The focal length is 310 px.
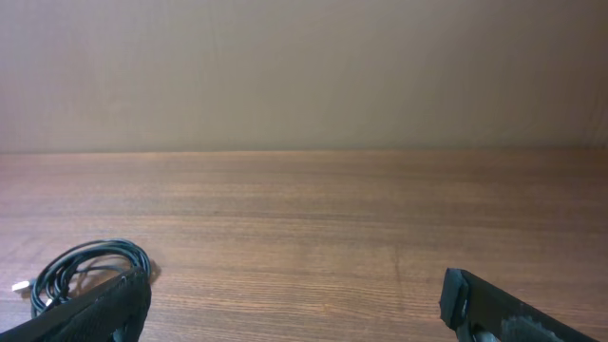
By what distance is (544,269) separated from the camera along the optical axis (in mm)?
322

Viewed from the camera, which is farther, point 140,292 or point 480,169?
point 480,169

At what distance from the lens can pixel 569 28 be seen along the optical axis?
506 millimetres

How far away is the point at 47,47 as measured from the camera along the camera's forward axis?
1.934ft

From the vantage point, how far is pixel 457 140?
610mm

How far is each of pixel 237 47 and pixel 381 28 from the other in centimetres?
25.9

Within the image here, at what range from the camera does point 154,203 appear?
47.9cm

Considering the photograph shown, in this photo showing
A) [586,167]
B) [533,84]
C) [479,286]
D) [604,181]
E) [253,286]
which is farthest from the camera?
[533,84]

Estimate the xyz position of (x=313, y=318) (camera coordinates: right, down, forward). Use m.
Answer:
(0.011, 0.138, 0.286)

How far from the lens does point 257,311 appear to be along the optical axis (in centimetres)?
29.6

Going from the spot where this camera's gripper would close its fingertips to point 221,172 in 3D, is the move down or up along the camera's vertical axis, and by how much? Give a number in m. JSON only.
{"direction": "up", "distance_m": 0.031}

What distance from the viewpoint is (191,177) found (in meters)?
0.551

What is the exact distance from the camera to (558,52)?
0.524 metres

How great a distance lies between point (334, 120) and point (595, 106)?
1.562ft

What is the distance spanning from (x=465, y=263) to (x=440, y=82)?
1.168 ft

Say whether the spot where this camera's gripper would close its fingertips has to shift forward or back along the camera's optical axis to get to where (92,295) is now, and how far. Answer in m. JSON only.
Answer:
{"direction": "back", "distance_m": 0.024}

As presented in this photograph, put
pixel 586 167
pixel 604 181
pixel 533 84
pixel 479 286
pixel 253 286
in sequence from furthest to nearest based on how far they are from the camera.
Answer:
pixel 533 84 > pixel 586 167 > pixel 604 181 > pixel 253 286 > pixel 479 286

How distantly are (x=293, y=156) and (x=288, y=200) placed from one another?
159 millimetres

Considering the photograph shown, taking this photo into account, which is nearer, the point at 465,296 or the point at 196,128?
the point at 465,296

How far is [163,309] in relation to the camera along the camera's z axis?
303 millimetres

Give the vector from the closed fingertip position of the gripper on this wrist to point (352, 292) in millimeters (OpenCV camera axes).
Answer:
(53, 88, 216)

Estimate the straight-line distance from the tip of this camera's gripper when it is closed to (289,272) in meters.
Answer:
0.256

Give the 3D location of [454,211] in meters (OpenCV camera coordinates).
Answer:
(0.211, 0.056, 0.421)

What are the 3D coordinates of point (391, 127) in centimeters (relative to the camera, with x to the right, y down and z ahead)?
(18.0, -8.4, 61.0)

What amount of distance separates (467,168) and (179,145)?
57.2 centimetres

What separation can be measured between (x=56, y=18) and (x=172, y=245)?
1.656 ft

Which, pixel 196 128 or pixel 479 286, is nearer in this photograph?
pixel 479 286
